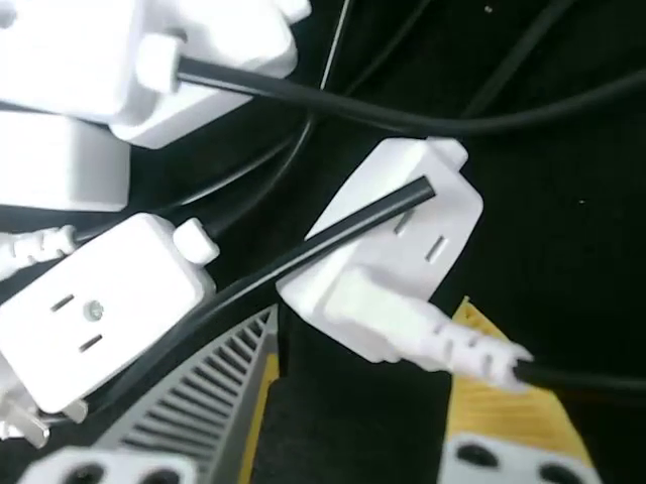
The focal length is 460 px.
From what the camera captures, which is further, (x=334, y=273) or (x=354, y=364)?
(x=354, y=364)

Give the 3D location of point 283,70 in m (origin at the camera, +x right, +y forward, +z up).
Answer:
(-0.008, 0.120, 0.043)

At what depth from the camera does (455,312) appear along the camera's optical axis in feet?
0.421

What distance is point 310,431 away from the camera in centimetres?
13.7

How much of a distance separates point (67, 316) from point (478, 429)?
98 mm

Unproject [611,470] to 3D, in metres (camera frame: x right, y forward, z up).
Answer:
(0.087, 0.132, -0.068)

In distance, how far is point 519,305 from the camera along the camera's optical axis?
0.130 meters

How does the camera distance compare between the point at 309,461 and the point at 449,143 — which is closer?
the point at 449,143

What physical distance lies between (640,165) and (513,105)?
0.127 feet

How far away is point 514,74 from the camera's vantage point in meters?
0.125

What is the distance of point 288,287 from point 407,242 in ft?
0.096

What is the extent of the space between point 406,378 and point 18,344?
0.104 metres

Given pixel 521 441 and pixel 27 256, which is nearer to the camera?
pixel 521 441

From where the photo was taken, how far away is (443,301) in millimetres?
132

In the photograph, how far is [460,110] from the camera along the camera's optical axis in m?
0.127

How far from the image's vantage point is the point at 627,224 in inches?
5.01

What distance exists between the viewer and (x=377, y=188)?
0.343 ft
